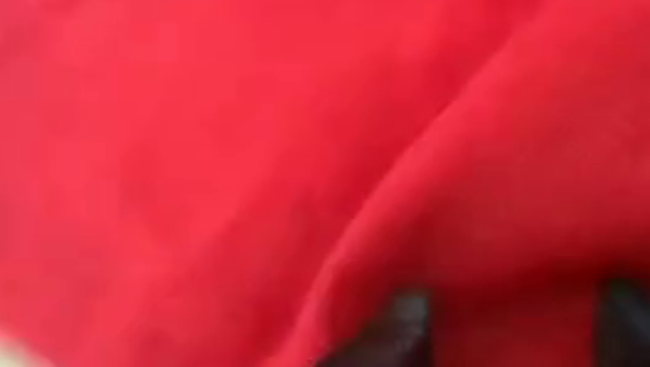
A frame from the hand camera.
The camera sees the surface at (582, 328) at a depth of 0.119 metres.
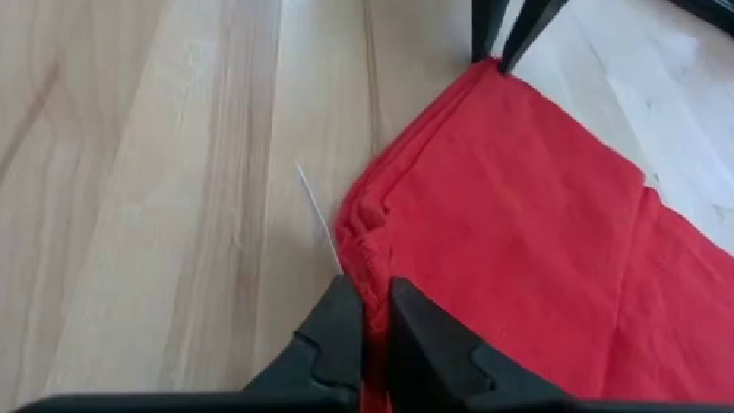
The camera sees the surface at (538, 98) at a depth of 0.265 metres.
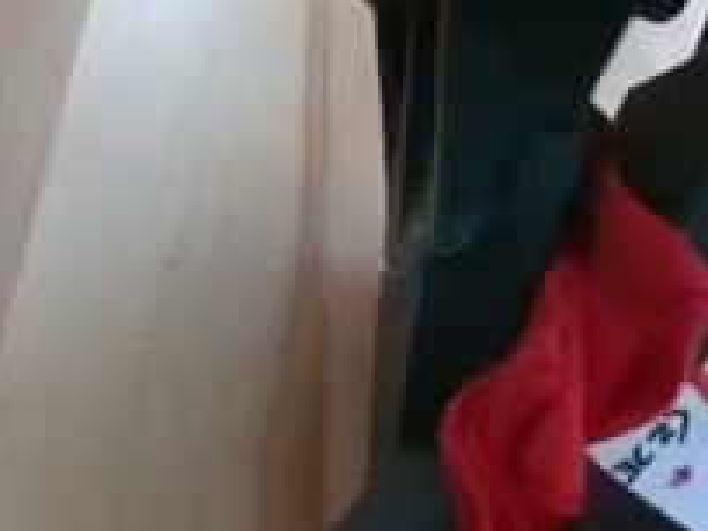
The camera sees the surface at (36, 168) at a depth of 0.168 metres.
